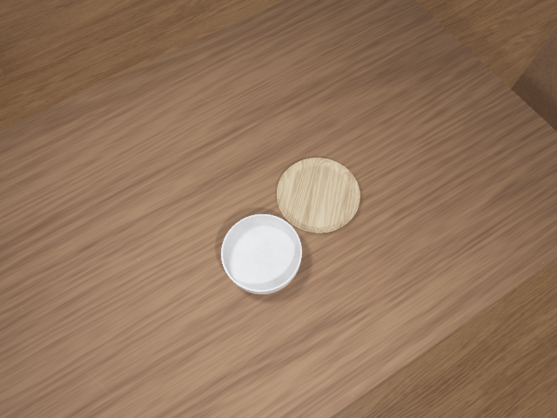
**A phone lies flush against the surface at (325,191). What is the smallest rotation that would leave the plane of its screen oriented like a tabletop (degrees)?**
0

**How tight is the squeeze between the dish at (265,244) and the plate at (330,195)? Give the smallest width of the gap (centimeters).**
1.4

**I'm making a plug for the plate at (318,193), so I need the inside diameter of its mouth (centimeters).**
14.5

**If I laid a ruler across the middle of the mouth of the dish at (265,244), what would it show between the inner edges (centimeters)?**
12.4

